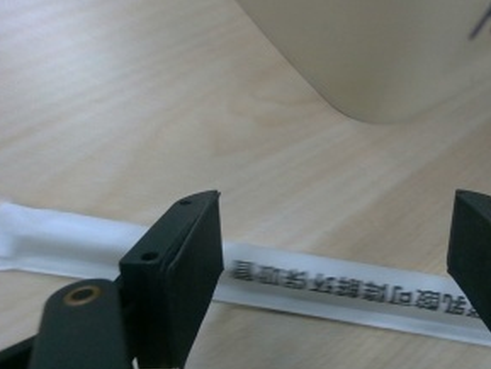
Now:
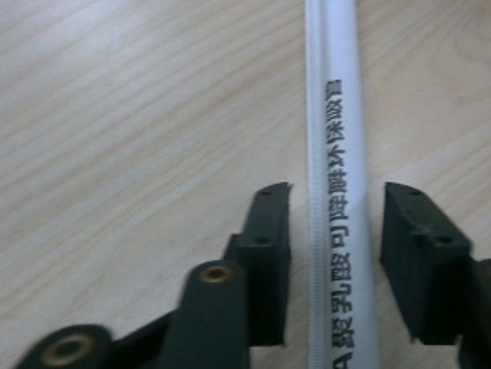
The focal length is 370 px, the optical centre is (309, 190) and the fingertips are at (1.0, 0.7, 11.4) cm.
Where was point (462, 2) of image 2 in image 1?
[249, 67]
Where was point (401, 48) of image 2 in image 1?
[181, 104]
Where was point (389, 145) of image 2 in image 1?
[138, 191]
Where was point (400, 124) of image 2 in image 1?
[156, 173]
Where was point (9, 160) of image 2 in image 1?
out of view
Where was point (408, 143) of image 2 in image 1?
[158, 190]
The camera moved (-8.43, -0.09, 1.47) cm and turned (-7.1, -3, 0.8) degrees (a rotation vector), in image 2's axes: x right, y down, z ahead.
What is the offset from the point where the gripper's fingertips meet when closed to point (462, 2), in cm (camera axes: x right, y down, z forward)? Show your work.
Match in image 1: (249, 67)
Lens distortion: small
With the camera's turn undone = (249, 67) rotated by (7.1, 3, -0.8) degrees = (264, 16)
Disparity in x = 264 − 462 = -198 px
Pixels from centre = 264 − 309 = -45 px
Depth = (focal length × move right − pixels from centre × move ahead) / disparity = (370 × (-8.43) − (-45) × 1.47) / (-198) = (-3119.1 − (-66.15)) / (-198) = -3052.95 / (-198) = 15.4 cm
Right of the camera ≈ 6.5 cm
Down from the camera ≈ -7.9 cm
Offset = (right, down, depth) − fingertips = (6.5, -7.9, 15.4) − (1.0, 0.7, 11.4) = (5.5, -8.6, 4.0) cm
Between the fingers? no
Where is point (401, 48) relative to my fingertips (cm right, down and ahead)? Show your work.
Match in image 1: (181, 104)
Lens distortion: small
With the camera's turn undone = (181, 104) rotated by (7.1, 3, -0.8) degrees = (197, 58)
Disparity in x = 197 − 401 = -204 px
Pixels from centre = 197 − 309 = -112 px
Depth = (focal length × move right − pixels from centre × move ahead) / disparity = (370 × (-8.43) − (-112) × 1.47) / (-204) = (-3119.1 − (-164.64)) / (-204) = -2954.46 / (-204) = 14.5 cm
Right of the camera = (x − centre x) × depth / focal length = (401 − 309) × 14.5 / 370 = 3.6 cm
Down from the camera = (y − centre y) × depth / focal length = (48 − 190) × 14.5 / 370 = -5.6 cm
Offset = (right, down, depth) − fingertips = (3.6, -5.6, 14.5) − (1.0, 0.7, 11.4) = (2.6, -6.3, 3.1) cm
Between the fingers? no
